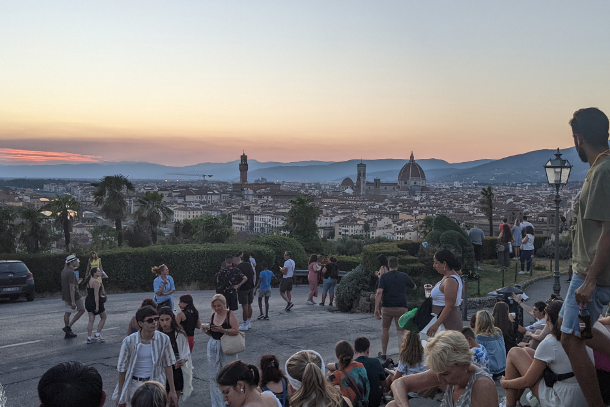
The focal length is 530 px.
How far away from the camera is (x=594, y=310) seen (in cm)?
325

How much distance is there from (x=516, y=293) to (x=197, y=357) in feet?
16.9

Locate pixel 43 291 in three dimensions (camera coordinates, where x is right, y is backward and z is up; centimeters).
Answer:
(-977, -2048, -328)

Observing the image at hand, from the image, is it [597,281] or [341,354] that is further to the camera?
[341,354]

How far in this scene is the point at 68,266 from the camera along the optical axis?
35.9 feet

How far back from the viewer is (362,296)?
13180mm

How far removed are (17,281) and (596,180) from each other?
17.3 m

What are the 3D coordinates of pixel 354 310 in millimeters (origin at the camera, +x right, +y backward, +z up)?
(1229, -13215, -2633)

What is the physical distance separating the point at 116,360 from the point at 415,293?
24.4ft

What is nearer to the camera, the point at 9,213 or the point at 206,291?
the point at 206,291

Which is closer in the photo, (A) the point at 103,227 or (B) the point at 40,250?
(B) the point at 40,250

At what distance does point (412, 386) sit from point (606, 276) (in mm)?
1394

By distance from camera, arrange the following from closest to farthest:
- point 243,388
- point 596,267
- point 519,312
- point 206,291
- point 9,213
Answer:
1. point 596,267
2. point 243,388
3. point 519,312
4. point 206,291
5. point 9,213

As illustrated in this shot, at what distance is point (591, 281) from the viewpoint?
3.03 m

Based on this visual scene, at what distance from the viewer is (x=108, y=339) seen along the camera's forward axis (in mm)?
10098

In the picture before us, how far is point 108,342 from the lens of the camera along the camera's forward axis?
389 inches

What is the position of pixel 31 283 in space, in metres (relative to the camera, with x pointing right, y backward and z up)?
(-8.49, -17.02, -2.49)

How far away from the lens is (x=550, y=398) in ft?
14.2

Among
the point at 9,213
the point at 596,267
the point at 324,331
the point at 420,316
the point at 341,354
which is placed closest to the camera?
the point at 596,267

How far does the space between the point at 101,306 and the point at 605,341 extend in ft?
27.0

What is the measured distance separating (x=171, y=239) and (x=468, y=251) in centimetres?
2746

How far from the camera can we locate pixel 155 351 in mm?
5322

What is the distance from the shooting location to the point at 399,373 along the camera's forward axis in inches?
217
